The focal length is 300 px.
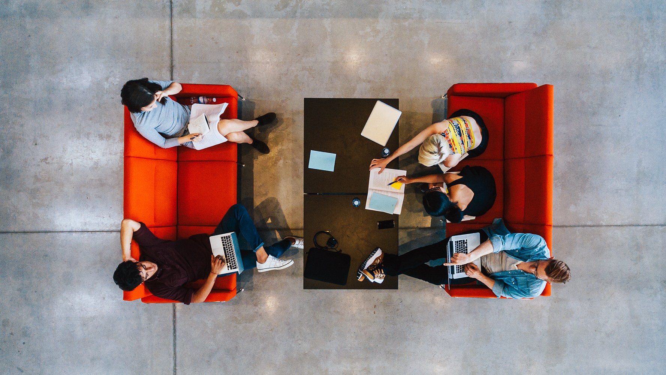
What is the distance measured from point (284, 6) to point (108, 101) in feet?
6.84

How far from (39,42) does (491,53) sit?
15.5 feet

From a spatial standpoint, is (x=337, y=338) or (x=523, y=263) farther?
(x=337, y=338)

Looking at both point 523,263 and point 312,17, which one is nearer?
point 523,263

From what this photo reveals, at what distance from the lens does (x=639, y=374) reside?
3.12 metres

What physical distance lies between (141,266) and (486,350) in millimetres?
3315

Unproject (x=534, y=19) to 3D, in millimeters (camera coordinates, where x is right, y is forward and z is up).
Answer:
(2097, 3145, 1747)

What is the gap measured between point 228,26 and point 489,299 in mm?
3925

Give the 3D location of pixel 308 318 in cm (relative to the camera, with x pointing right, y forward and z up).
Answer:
(-25, 311, -135)

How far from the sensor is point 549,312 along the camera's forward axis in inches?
123

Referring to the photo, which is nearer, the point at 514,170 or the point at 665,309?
the point at 514,170

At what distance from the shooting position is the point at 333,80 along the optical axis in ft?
10.4

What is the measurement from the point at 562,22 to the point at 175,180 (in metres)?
4.19

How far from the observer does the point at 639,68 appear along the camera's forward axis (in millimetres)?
3143

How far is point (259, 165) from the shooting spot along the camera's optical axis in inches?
126

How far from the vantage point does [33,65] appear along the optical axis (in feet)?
10.3

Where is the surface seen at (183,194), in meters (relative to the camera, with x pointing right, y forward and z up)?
(-1.36, 2.76, -0.07)

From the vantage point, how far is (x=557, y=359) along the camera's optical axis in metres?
3.09

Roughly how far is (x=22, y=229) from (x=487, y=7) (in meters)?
5.33

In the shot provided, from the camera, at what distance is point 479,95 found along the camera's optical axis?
271 cm

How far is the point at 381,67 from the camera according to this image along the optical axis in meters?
3.17
